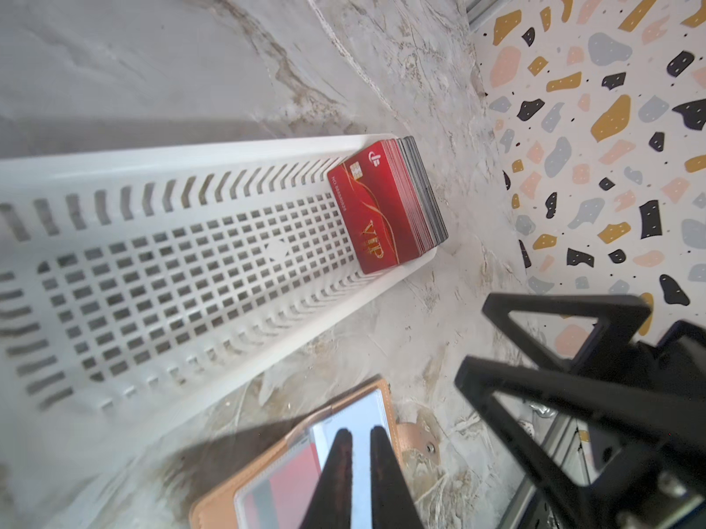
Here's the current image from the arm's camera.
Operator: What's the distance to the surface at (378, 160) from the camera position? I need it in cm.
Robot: 21.4
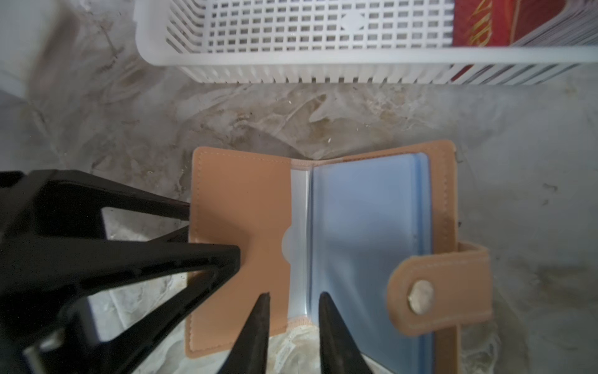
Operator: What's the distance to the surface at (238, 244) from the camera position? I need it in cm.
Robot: 11.9
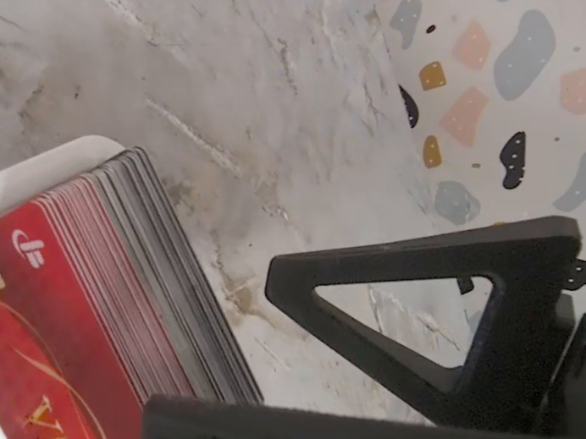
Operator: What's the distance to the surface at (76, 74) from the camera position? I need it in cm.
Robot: 22.1
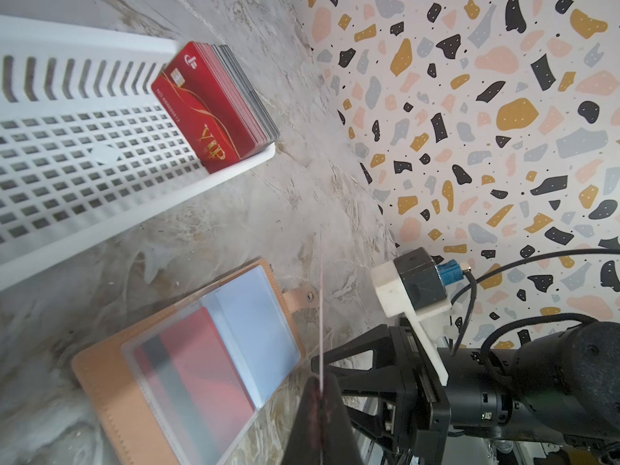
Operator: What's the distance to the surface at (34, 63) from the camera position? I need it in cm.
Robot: 15.0
